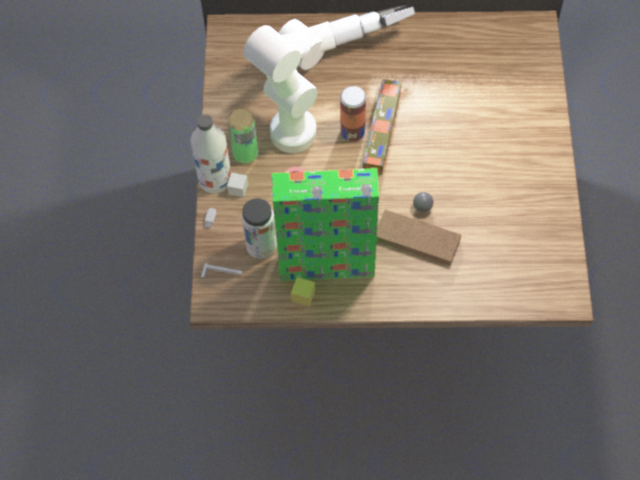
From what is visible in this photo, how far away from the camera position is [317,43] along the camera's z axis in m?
2.526

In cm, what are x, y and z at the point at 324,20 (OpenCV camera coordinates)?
(1.0, -49.5, 269.6)

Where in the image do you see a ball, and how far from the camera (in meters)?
(423, 202), 2.420 meters

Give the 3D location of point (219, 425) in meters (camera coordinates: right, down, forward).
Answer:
(-0.246, 0.454, 2.926)

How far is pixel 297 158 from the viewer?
2522 millimetres

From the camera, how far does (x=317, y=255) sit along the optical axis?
2.295m

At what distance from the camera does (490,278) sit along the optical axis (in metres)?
2.380

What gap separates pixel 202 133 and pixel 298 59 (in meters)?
0.240

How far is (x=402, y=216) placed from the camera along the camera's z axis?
242.7 cm

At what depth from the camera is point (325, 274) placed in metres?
2.367

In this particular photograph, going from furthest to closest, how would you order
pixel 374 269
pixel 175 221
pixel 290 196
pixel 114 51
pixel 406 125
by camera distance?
pixel 114 51, pixel 175 221, pixel 406 125, pixel 374 269, pixel 290 196

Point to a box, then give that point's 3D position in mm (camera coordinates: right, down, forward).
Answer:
(382,125), at (131, -241, 2515)

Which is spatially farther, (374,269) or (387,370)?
(387,370)

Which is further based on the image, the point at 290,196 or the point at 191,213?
the point at 191,213

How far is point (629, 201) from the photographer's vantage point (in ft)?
10.526

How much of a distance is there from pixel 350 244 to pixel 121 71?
4.678 ft

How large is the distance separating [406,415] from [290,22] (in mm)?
1011

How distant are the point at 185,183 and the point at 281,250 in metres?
1.045

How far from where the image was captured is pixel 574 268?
2.387 metres
